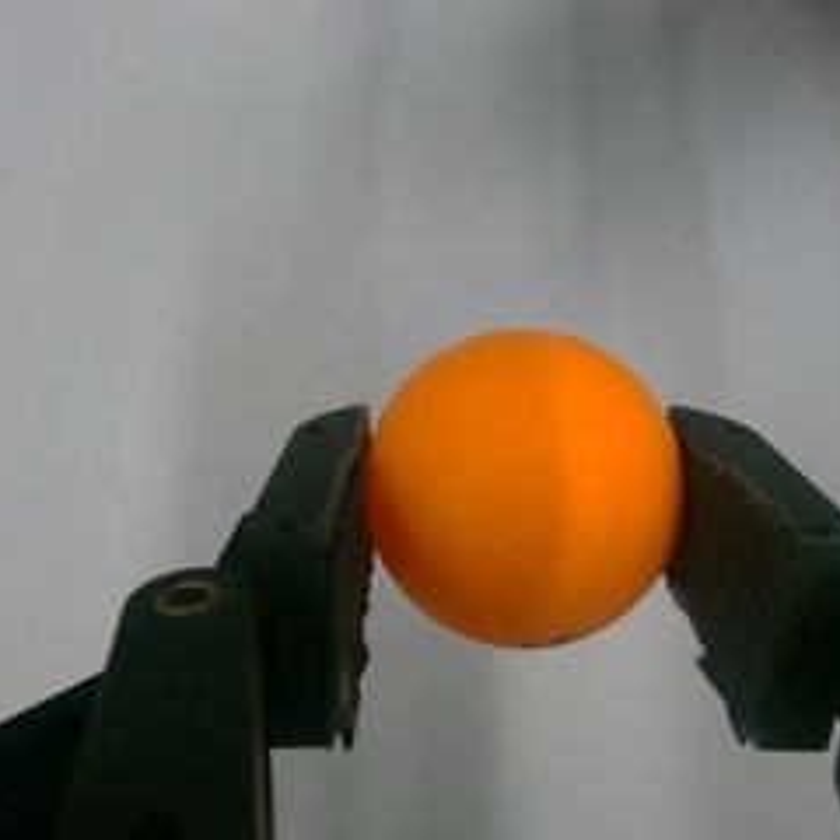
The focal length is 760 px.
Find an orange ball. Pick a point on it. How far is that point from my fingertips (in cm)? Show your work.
Where the fingertips would meet: at (516, 470), depth ≈ 11.4 cm
Orange ball: at (526, 474), depth ≈ 7.4 cm
Ahead = object depth − fingertip depth = 7.4 − 11.4 = -4.0 cm
Right of the fingertips ≈ -0.2 cm
Down from the fingertips ≈ -0.2 cm
Straight-line distance = √(ahead² + right² + down²) = √((-4.0)² + (-0.2)² + (-0.2)²) = 4.0 cm
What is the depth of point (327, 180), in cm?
26.8
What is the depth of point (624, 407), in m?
0.08
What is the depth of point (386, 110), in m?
0.27
